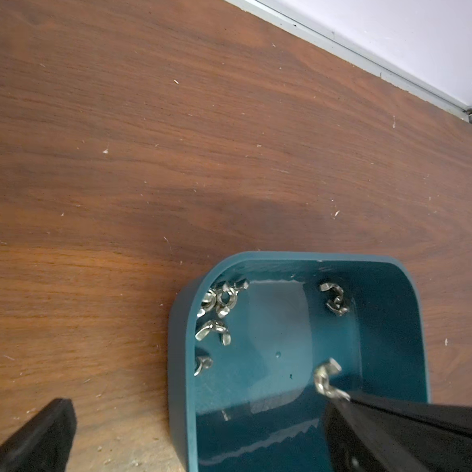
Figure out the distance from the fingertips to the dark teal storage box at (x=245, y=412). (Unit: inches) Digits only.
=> 6.5
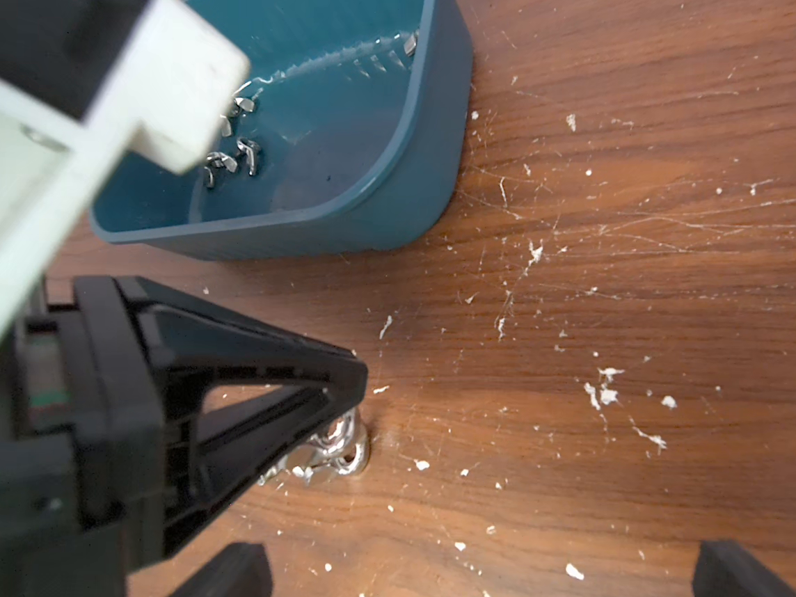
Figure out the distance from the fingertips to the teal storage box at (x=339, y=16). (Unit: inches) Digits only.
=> 12.3
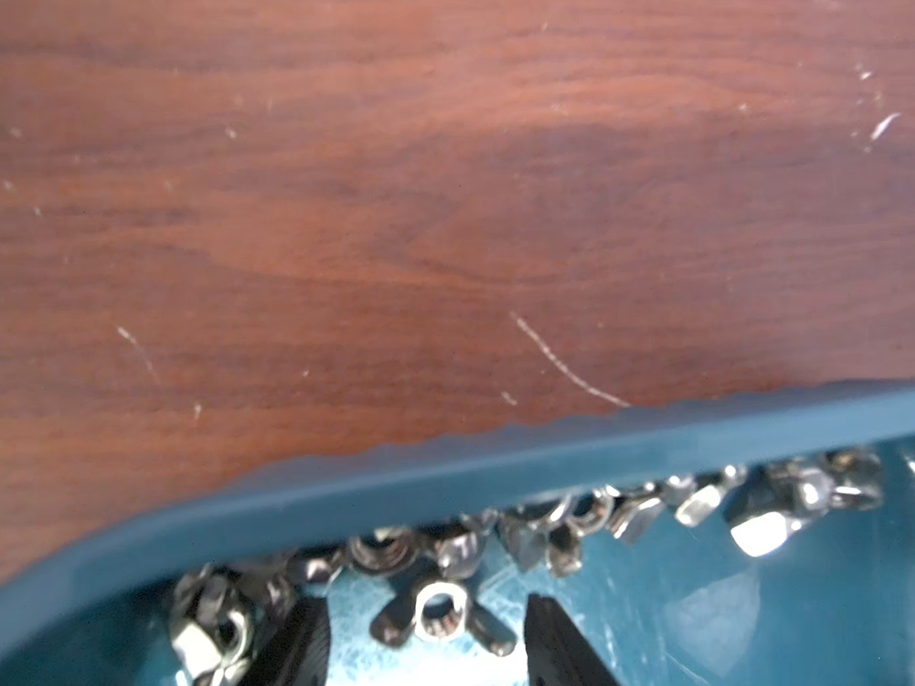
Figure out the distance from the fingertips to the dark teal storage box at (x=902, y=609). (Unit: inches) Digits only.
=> 6.2
